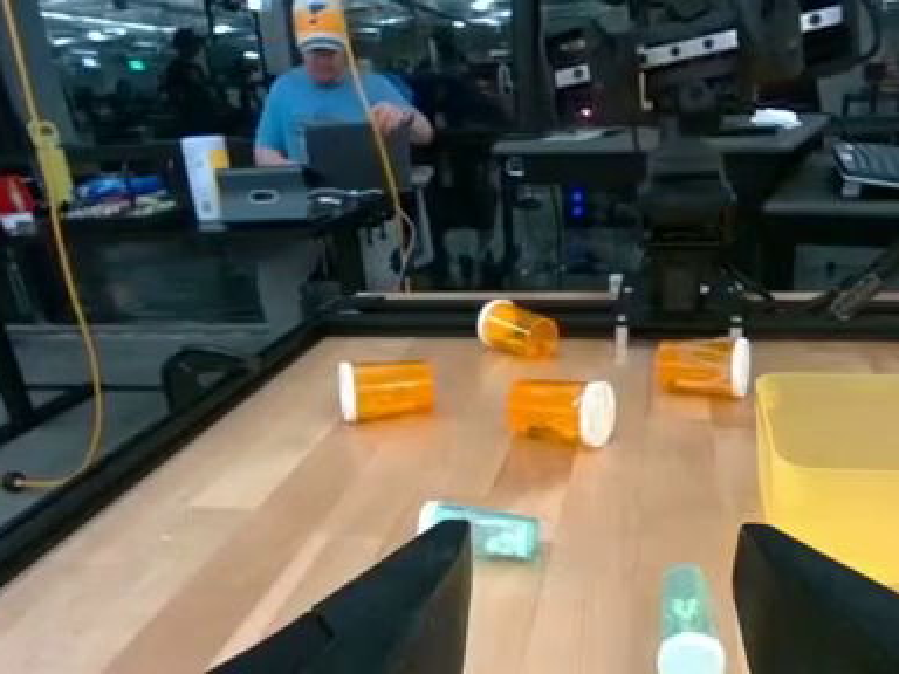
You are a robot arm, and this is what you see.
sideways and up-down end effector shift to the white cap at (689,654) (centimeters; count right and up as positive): [5.2, -14.2]
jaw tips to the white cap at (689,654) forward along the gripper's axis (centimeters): 16.9
